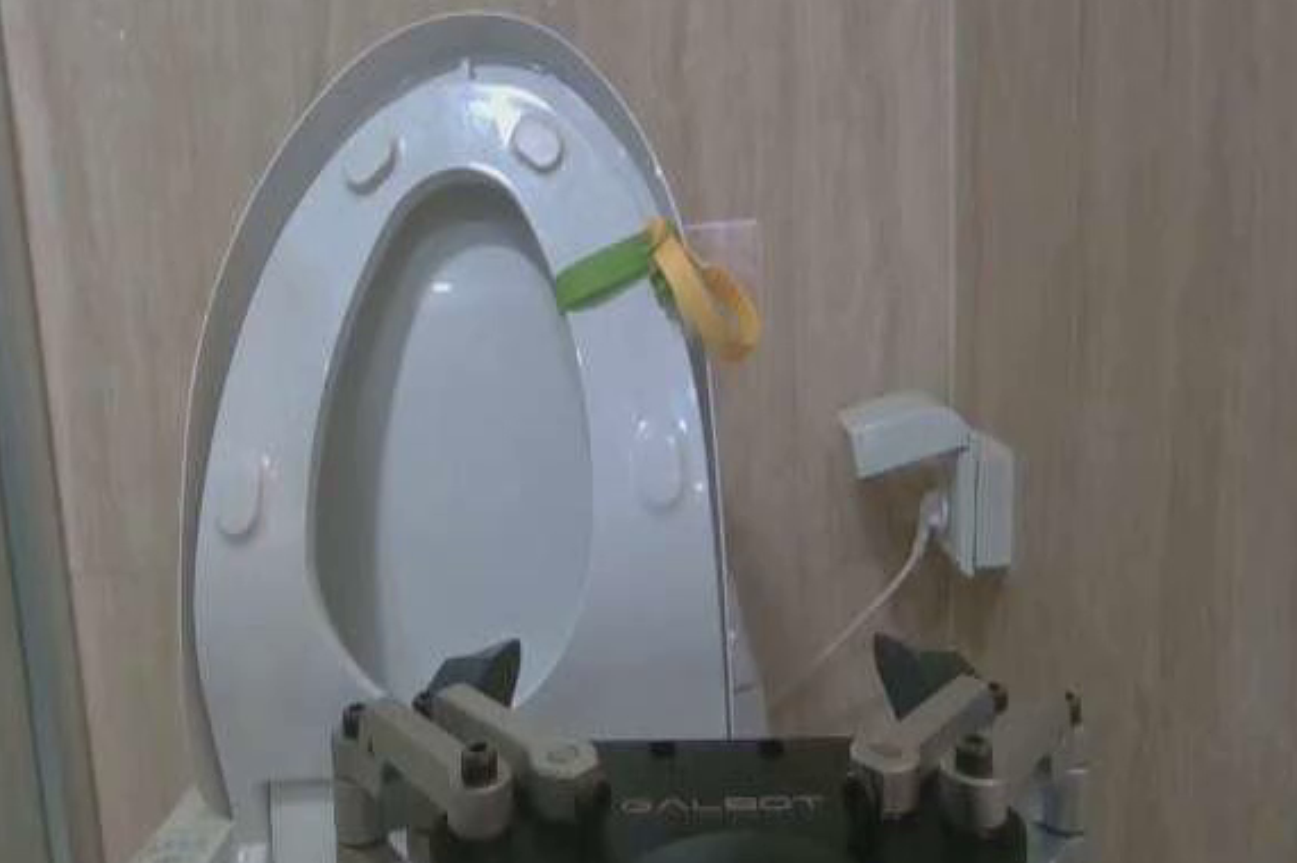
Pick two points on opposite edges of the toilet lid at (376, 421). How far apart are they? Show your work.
Real size ≈ 36.5 cm
Edge pixels: (187, 438), (705, 394)
Apparent size = √((705 - 187)² + (438 - 394)²) = 520 px
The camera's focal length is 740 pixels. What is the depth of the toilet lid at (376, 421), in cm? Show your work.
Distance from the camera = focal length · real size / apparent size = 740 · 36.5 / 520 = 51.9 cm
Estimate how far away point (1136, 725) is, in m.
0.58
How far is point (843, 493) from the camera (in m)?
0.82
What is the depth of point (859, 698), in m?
0.83
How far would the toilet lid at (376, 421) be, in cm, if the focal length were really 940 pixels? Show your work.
Distance from the camera = focal length · real size / apparent size = 940 · 36.5 / 520 = 66.0 cm
